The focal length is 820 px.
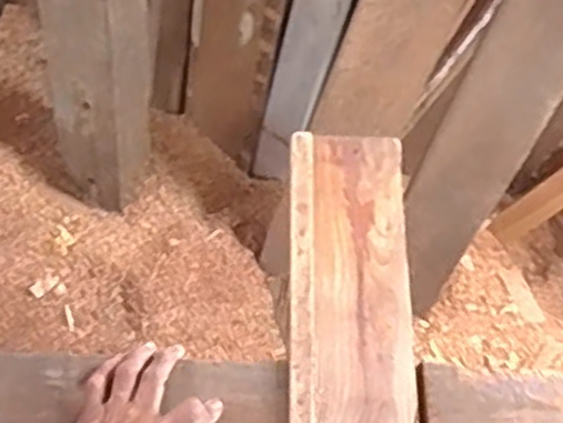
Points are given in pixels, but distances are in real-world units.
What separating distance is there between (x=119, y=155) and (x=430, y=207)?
45.5 cm

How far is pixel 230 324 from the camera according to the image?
1.22 m

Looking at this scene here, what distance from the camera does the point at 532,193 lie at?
133.4cm

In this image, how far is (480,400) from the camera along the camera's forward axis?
0.76 m

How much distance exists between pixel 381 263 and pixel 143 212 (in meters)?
0.52

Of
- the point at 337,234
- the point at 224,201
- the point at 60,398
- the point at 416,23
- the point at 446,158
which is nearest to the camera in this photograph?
the point at 60,398

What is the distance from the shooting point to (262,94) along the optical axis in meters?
1.28

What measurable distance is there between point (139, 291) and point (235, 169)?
0.927 feet

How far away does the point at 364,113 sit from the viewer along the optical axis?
43.51 inches

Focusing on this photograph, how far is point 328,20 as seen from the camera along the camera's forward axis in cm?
116.9

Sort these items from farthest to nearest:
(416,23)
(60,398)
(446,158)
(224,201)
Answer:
(224,201), (446,158), (416,23), (60,398)

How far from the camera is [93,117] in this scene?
1.13 meters

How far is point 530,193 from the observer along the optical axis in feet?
4.38

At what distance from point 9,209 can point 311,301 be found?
0.56 m

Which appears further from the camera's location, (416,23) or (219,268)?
(219,268)

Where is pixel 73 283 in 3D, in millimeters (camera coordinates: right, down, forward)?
(-297, 103, 1168)

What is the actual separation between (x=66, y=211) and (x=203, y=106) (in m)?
0.28

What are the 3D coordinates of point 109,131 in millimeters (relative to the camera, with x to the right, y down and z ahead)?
(-239, -111, 1140)

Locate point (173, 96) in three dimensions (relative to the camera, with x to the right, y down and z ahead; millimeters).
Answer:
(-170, -182, 1301)

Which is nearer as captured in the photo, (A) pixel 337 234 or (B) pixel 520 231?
(A) pixel 337 234

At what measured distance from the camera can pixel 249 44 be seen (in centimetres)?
119.4

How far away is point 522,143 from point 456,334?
376 mm

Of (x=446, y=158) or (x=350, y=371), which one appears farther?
(x=446, y=158)
